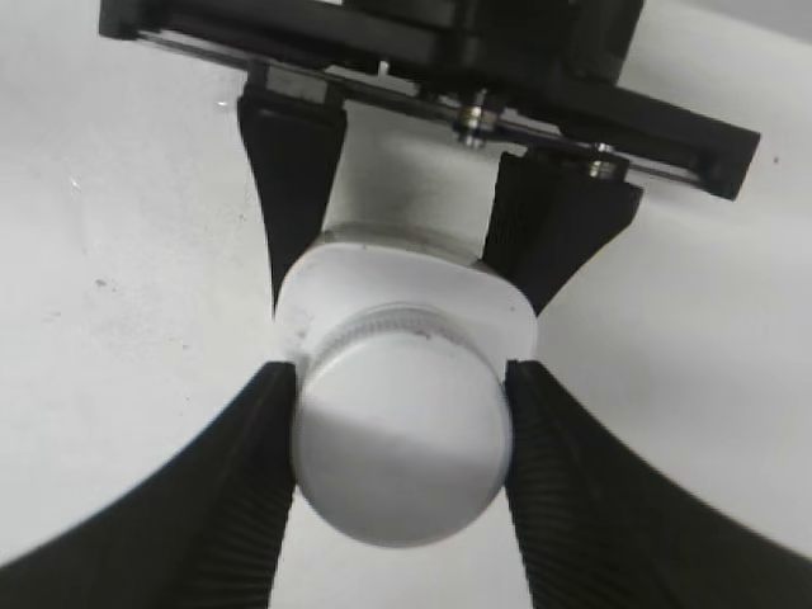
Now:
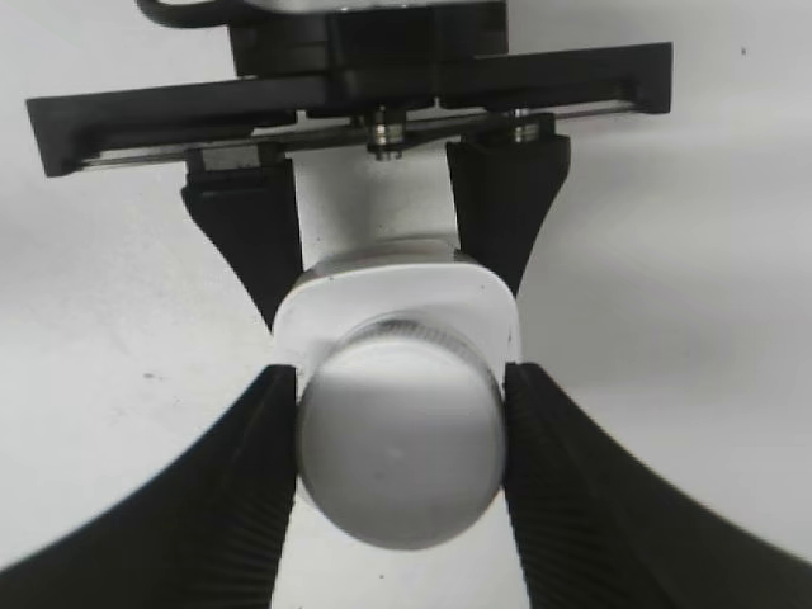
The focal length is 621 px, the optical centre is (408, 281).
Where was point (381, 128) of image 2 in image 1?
[476, 111]
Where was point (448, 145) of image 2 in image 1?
[504, 155]
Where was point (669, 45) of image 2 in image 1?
[758, 136]
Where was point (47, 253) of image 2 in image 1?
[36, 116]
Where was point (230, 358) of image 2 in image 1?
[194, 291]
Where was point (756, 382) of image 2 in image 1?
[698, 482]
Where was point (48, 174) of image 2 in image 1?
[100, 31]
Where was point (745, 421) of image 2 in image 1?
hidden
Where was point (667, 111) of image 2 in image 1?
[732, 198]
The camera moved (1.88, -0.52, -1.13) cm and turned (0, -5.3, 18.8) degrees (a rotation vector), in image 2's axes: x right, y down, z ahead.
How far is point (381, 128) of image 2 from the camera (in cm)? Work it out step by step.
In image 1: (476, 111)
Lens distortion: small
Without the rotation = (476, 111) rotated by (0, 5.3, -18.8) degrees = (474, 87)
Disparity in x = 474 - 381 = 93 px
Pixels from centre = 474 - 408 = 66 px
Depth = (focal length · move right - pixels from centre · move ahead) / disparity = (621 · 1.88 - 66 · (-1.13)) / 93 = (1167.48 - (-74.58)) / 93 = 1242.06 / 93 = 13.4 cm
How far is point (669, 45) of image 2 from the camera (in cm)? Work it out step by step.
In image 1: (758, 136)
Lens distortion: small
Without the rotation = (758, 136) rotated by (0, 5.3, -18.8) degrees = (766, 8)
Disparity in x = 766 - 669 = 97 px
Pixels from centre = 766 - 408 = 358 px
Depth = (focal length · move right - pixels from centre · move ahead) / disparity = (621 · 1.88 - 358 · (-1.13)) / 97 = (1167.48 - (-404.54)) / 97 = 1572.02 / 97 = 16.2 cm
